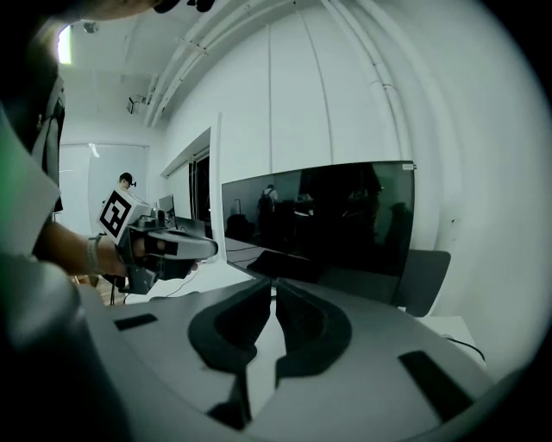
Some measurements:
Work out how far the spot at pixel column 196, row 122 is from the camera's viewpoint.
110.2 centimetres
Figure out whether the spot at pixel column 180, row 166 or the spot at pixel column 393, row 227 is nearer the camera.
The spot at pixel column 393, row 227
Is the spot at pixel column 217, row 119 more in the foreground than the spot at pixel column 164, row 269? Write 1 for yes and 0 for no.
0
Which is farther away in this picture, the spot at pixel column 254, row 179 or the spot at pixel column 203, row 274?
The spot at pixel column 203, row 274
How far do you reckon the spot at pixel column 203, row 274 is from the spot at pixel column 196, row 122?
148.2 centimetres
